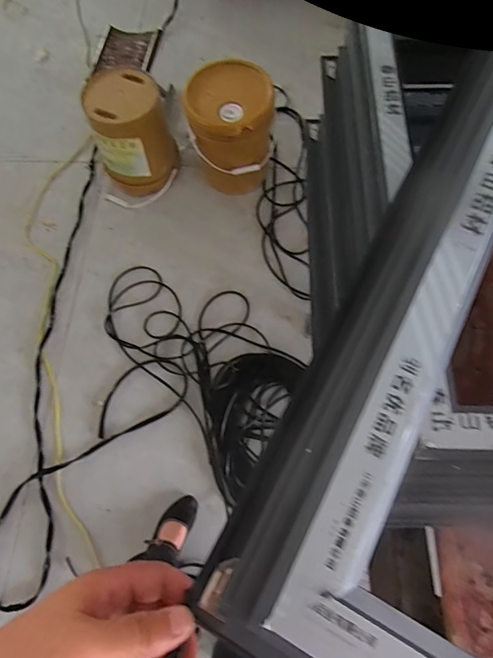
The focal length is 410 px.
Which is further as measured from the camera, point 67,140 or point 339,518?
point 67,140

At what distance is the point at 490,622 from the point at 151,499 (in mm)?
970

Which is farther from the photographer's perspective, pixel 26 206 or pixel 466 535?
pixel 26 206

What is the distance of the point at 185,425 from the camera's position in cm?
132.9

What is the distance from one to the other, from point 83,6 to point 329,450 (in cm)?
264.1

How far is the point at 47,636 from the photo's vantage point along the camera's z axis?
208 millimetres

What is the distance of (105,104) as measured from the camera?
53.30 inches

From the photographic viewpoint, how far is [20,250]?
5.281ft

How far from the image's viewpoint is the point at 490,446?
0.284 meters

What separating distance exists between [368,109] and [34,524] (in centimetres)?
138.9

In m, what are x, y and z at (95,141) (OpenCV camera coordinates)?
(-0.619, -0.766, 1.664)

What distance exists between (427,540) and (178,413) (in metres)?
0.923

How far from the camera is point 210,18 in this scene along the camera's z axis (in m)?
1.963

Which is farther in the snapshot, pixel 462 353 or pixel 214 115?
pixel 214 115

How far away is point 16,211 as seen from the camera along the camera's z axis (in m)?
1.639

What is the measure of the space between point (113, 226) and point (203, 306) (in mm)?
500

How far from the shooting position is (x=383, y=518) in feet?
0.674

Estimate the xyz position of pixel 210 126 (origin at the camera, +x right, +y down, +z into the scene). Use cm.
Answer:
(-11.9, -66.3, 133.3)

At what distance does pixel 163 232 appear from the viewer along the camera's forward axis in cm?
161.8

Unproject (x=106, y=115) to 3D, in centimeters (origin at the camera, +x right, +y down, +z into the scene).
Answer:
(-46.4, -70.9, 135.0)

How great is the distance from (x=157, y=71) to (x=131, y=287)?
120.0 cm

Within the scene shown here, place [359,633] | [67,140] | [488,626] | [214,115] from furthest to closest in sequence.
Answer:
[67,140]
[214,115]
[488,626]
[359,633]

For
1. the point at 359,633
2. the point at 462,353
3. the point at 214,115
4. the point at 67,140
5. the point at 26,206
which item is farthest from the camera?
the point at 67,140
